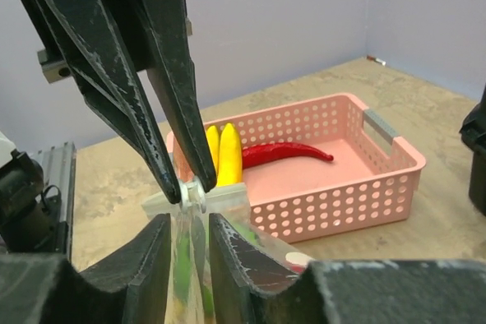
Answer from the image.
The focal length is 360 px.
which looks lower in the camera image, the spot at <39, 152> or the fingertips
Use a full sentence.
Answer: In the camera image, the fingertips appear lower than the spot at <39, 152>.
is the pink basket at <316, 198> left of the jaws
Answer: no
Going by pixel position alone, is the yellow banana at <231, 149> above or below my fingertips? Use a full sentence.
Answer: In the photo, the yellow banana at <231, 149> is above the fingertips.
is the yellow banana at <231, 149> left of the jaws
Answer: no
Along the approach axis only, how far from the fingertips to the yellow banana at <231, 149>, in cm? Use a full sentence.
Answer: In the pointing direction, the distance still to close between the jaws and the yellow banana at <231, 149> is 29.3 centimetres.
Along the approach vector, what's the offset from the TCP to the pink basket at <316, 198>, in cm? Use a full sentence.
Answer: Along the tool axis, the pink basket at <316, 198> sits beyond the tool tip by 15.6 centimetres.
